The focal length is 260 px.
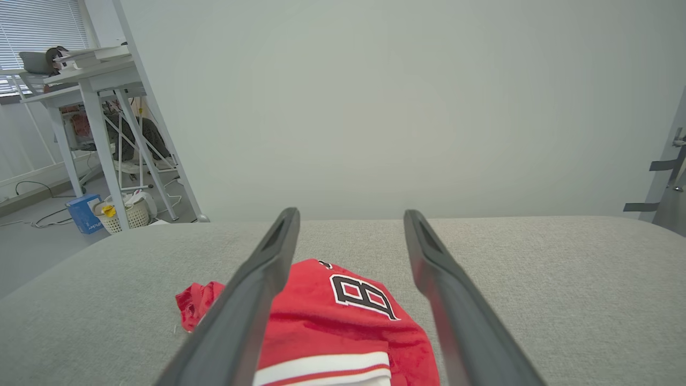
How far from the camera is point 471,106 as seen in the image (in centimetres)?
50.1

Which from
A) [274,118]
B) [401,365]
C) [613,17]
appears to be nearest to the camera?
[401,365]

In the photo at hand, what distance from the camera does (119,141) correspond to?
2.02 m

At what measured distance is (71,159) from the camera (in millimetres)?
1394

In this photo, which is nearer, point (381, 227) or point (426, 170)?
point (381, 227)

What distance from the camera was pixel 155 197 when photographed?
1728 millimetres

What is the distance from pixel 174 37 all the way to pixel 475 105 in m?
0.69

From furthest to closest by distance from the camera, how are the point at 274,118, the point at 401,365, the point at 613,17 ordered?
1. the point at 274,118
2. the point at 613,17
3. the point at 401,365

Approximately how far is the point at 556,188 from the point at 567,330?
0.41m

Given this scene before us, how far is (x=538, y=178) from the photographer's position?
0.52m

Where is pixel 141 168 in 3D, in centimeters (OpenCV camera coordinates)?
(-151.0, -17.2, 196.2)

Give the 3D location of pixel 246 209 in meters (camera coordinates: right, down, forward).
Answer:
(-0.280, 0.056, 0.779)

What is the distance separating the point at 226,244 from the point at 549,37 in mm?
635

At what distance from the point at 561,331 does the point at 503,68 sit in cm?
42.7

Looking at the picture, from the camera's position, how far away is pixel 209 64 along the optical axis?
614mm

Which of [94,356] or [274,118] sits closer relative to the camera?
[94,356]

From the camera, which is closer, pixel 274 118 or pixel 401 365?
pixel 401 365

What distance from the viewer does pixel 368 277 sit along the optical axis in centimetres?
30.9

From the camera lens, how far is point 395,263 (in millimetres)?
328

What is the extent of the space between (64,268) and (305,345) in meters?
0.54

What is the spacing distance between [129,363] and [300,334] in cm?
20.3

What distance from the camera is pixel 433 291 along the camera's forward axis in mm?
77

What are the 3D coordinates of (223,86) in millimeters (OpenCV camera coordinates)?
(-284, -250, 629)
